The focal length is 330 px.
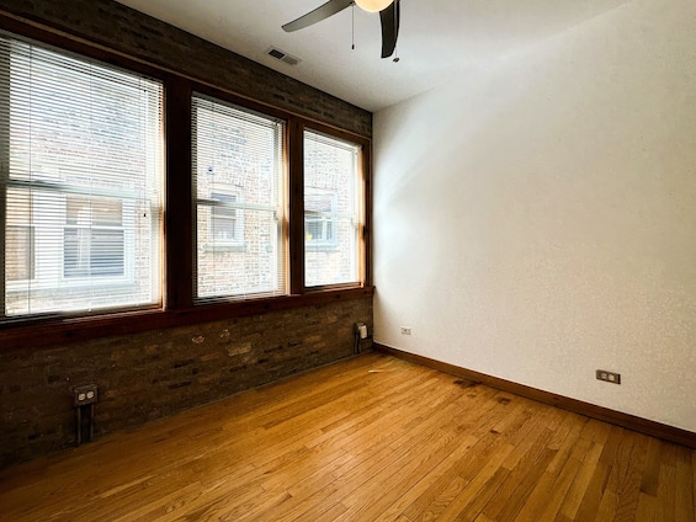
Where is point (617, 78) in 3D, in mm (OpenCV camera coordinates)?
(2069, -1412, 2535)

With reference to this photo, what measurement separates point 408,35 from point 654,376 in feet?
10.7

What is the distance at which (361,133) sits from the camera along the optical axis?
13.8 ft

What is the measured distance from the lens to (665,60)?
92.1 inches

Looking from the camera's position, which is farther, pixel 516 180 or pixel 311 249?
pixel 311 249

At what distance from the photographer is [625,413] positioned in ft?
8.54

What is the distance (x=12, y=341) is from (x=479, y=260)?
370 cm

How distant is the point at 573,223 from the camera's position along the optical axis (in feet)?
9.14

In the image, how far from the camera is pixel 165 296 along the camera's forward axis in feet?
8.55

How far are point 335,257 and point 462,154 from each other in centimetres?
185

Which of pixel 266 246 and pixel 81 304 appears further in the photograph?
pixel 266 246

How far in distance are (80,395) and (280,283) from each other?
1804 mm

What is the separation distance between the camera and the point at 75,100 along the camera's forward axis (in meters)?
2.20

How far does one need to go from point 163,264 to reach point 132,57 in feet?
5.22

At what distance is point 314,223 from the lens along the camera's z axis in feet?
12.5

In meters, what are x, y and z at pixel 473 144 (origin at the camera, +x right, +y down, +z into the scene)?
(1.28, -1.20, 3.36)

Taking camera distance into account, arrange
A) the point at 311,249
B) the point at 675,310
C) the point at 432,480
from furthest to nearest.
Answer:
1. the point at 311,249
2. the point at 675,310
3. the point at 432,480

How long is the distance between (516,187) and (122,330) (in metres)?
3.52

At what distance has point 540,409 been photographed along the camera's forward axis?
289cm

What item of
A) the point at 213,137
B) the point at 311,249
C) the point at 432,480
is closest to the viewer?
the point at 432,480

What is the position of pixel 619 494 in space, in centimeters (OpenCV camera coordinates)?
(149, 129, 191)

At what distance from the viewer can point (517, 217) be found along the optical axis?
3.10 meters

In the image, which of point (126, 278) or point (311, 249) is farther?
point (311, 249)
